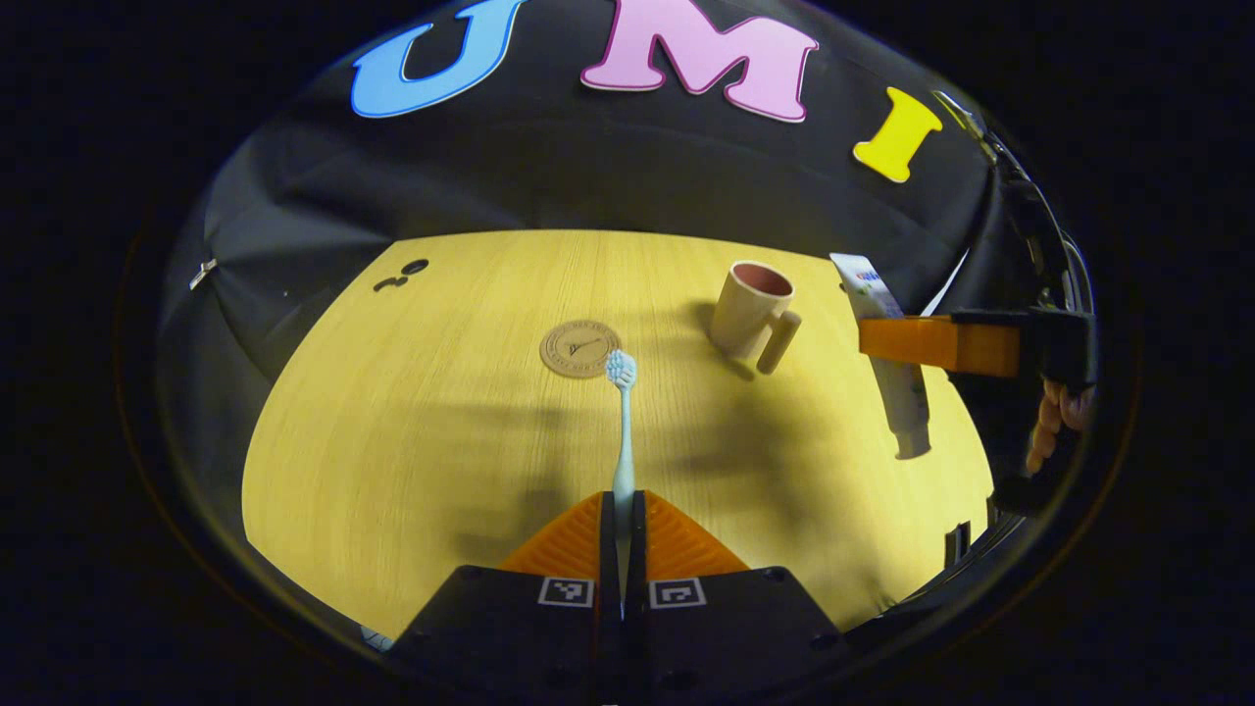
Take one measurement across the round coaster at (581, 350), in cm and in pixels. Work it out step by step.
Real size ≈ 8.2 cm
Edge pixels: (540, 349), (615, 349)
Size in pixels = 615 − 540 = 75 px
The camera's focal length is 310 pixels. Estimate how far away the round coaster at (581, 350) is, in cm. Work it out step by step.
Distance from the camera = focal length × real size / size in pixels = 310 × 8.2 / 75 = 33.9 cm
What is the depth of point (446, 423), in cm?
25.4
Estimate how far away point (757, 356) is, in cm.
34.9
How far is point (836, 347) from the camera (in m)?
0.390
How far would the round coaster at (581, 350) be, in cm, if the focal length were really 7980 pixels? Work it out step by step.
Distance from the camera = focal length × real size / size in pixels = 7980 × 8.2 / 75 = 872.5 cm
